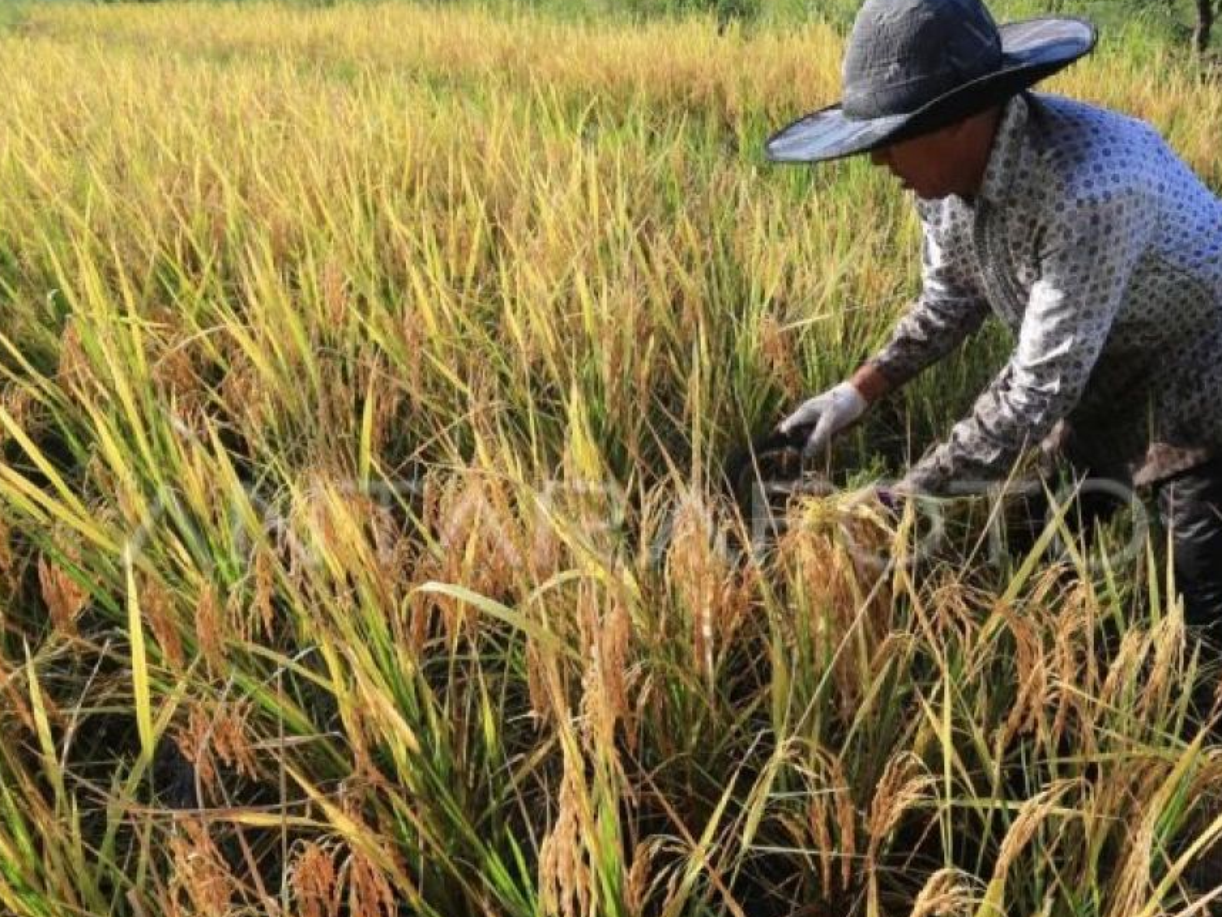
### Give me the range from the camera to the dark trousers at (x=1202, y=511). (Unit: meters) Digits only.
1.592

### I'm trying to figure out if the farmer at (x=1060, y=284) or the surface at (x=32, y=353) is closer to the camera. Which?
farmer at (x=1060, y=284)

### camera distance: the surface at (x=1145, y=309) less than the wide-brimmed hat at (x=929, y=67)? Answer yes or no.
no

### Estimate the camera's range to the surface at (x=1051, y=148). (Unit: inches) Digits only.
53.6

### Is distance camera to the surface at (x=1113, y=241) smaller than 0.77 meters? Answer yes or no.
no

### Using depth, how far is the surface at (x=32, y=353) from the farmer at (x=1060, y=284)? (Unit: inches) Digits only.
64.5

